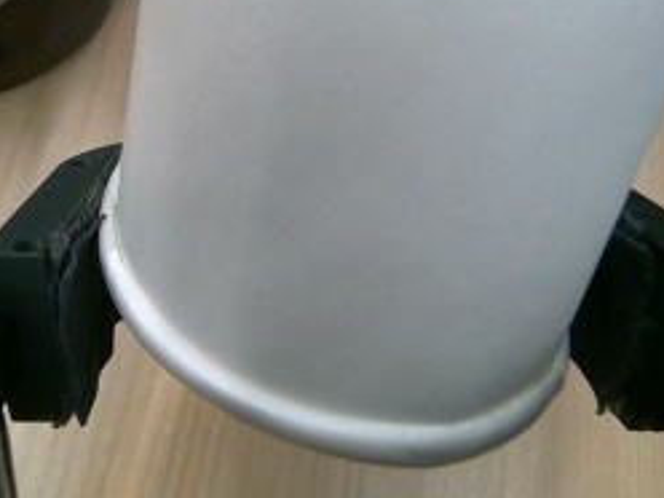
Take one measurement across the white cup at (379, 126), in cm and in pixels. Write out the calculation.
True span ≈ 5.7 cm
Opposite edges: (133, 87), (635, 168)
Apparent span = √((635 - 133)² + (168 - 87)²) = 508 px
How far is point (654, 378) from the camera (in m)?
0.08
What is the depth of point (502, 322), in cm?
6.6
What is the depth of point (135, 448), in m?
0.16
